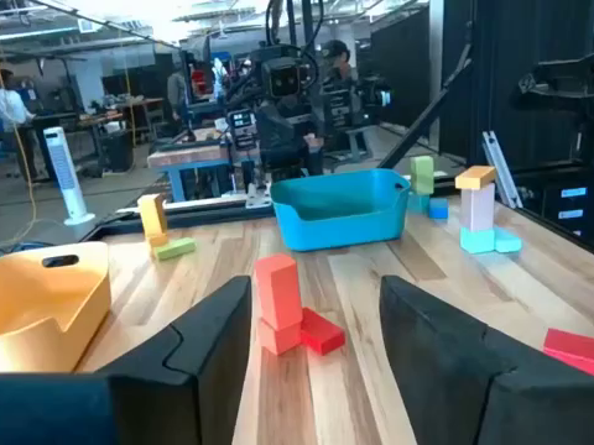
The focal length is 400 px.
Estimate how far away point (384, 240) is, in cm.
60.0
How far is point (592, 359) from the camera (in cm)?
30.5
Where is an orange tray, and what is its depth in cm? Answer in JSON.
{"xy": [17, 307], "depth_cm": 49.1}
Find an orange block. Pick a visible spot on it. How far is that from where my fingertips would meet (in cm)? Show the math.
Where the fingertips would meet: at (320, 295), depth ≈ 11.0 cm
Orange block: at (276, 267), depth ≈ 35.3 cm
Ahead = object depth − fingertip depth = 35.3 − 11.0 = 24.3 cm
Right of the fingertips ≈ -1.6 cm
Down from the fingertips ≈ 1.8 cm
Straight-line distance = √(ahead² + right² + down²) = √(24.3² + (-1.6)² + 1.8²) = 24.4 cm
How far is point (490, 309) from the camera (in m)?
0.406
